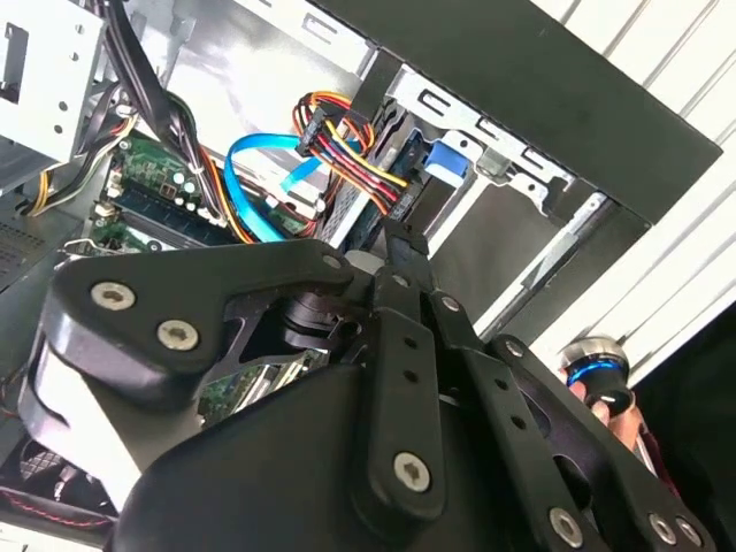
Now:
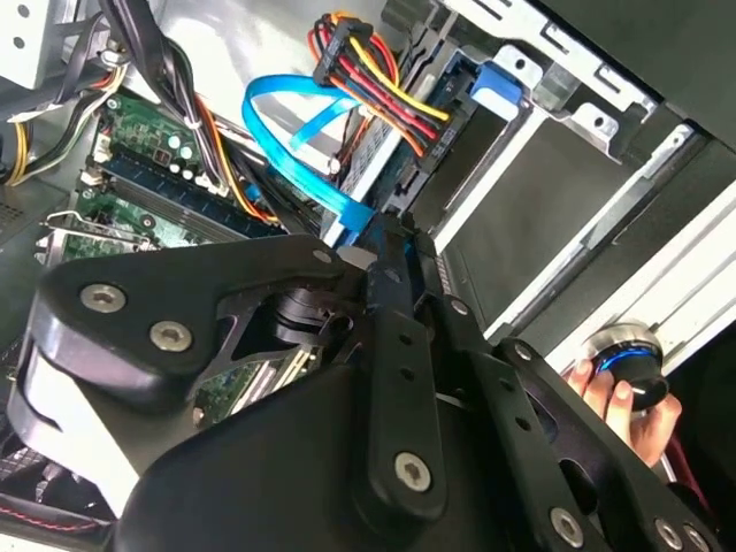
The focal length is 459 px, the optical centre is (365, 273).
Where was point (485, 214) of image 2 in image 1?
[459, 243]
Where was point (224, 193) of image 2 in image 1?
[223, 225]
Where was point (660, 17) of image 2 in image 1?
[567, 117]
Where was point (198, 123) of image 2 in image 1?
[200, 169]
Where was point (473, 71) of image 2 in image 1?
[427, 146]
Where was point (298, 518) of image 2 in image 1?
on the gripper
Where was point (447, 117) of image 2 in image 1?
[406, 185]
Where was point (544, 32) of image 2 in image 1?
[478, 124]
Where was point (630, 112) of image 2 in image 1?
[553, 183]
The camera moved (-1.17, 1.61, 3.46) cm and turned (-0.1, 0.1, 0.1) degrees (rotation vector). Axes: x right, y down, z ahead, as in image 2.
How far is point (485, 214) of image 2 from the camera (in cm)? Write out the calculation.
Same point in image 1: (459, 243)
Lens distortion: small
Without the rotation = (459, 243) rotated by (0.1, -0.1, -0.1) degrees = (458, 242)
Parallax in y = 242 - 214 = 28 px
Pixels from centre = 242 - 273 = -31 px
Depth = (focal length * move down - pixels from centre * move ahead) / parallax = (459 * 1.61 - (-31) * 3.46) / 28 = (738.99 - (-107.26)) / 28 = 846.25 / 28 = 30.2 cm
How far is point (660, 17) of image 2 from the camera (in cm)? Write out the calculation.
Same point in image 1: (567, 117)
Lens distortion: small
Without the rotation = (567, 117) rotated by (0.1, -0.1, -0.1) degrees = (566, 116)
Parallax in y = 116 - 17 = 99 px
Pixels from centre = 116 - 273 = -157 px
Depth = (focal length * move down - pixels from centre * move ahead) / parallax = (459 * 1.61 - (-157) * 3.46) / 99 = (738.99 - (-543.22)) / 99 = 1282.21 / 99 = 13.0 cm
